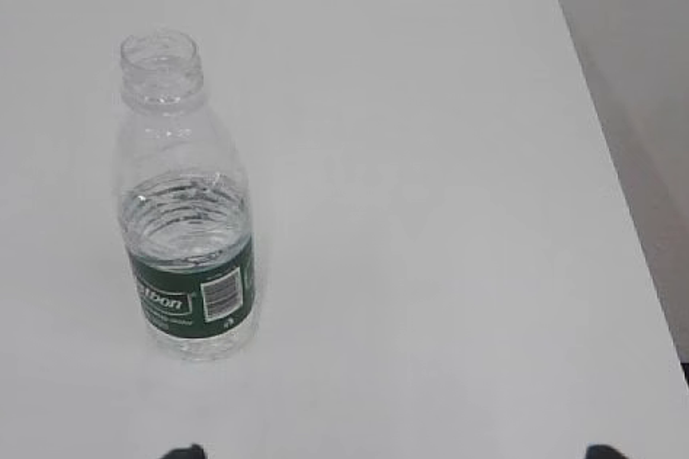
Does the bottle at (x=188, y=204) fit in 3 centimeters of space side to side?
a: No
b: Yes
a
